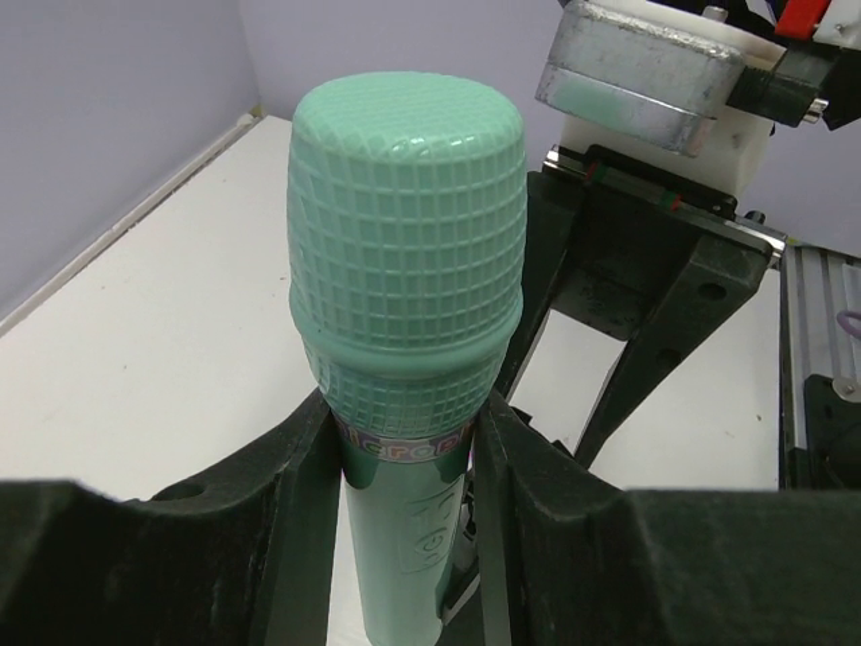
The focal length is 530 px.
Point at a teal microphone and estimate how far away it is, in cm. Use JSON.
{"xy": [408, 171], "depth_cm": 7.1}
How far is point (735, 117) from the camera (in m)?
0.14
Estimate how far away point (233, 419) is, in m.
0.45
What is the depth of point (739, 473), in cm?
45.5
